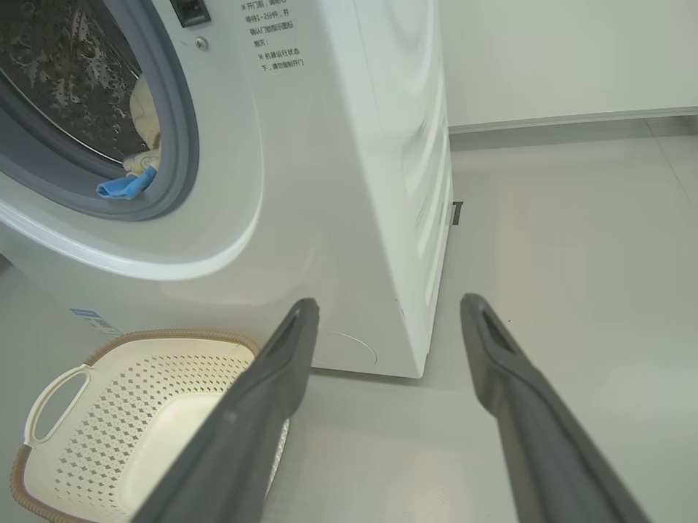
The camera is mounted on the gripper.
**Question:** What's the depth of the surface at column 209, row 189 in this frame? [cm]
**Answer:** 34.8

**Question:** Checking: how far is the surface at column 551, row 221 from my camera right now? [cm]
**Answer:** 65.2

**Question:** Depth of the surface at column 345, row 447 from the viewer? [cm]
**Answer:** 47.4

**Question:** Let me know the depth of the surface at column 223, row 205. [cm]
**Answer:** 35.9

